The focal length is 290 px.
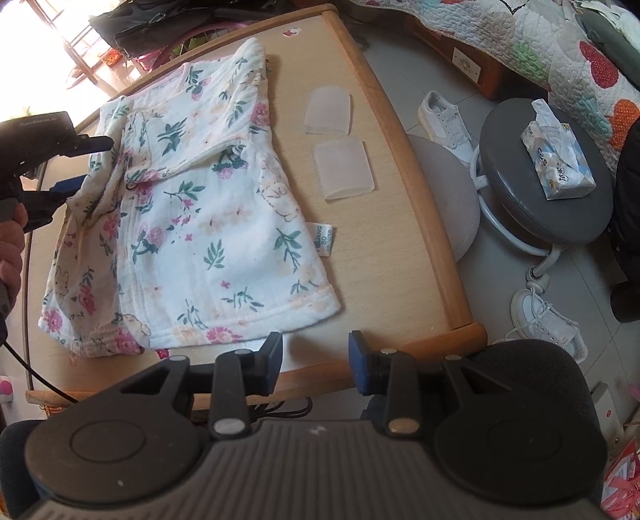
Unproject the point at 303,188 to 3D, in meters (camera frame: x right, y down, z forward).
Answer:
(-0.008, -0.056, 0.206)

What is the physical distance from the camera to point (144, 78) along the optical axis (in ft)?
0.946

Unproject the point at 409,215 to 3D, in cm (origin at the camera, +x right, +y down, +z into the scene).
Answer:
(6.2, -3.4, 18.9)

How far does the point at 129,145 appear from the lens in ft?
0.801

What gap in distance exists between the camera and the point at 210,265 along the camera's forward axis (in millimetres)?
202

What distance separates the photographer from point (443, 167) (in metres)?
0.487

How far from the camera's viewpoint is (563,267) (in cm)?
53.2

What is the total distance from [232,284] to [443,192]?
42.0 centimetres

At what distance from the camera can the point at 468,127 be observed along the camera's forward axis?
682 millimetres

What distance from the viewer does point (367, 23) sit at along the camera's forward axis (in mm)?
860

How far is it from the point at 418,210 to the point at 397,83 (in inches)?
31.32

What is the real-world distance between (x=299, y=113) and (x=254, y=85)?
4.9 cm

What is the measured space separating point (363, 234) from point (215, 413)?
153 millimetres

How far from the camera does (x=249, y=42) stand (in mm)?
219

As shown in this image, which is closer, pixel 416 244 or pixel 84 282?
pixel 416 244

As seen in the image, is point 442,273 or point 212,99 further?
point 212,99

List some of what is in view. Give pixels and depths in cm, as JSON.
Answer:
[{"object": "floral garment", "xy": [208, 223], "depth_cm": 20.8}, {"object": "wooden-rimmed table", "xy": [404, 223], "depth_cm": 18.9}, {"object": "small white label", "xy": [326, 239], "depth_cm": 19.4}]

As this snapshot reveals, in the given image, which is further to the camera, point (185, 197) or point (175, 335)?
point (185, 197)
